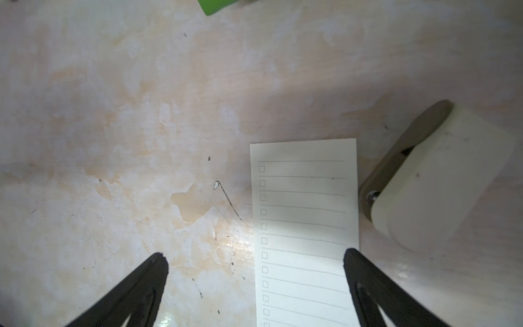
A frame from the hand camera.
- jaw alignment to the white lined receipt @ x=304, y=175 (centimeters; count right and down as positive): +3.3, -2.0
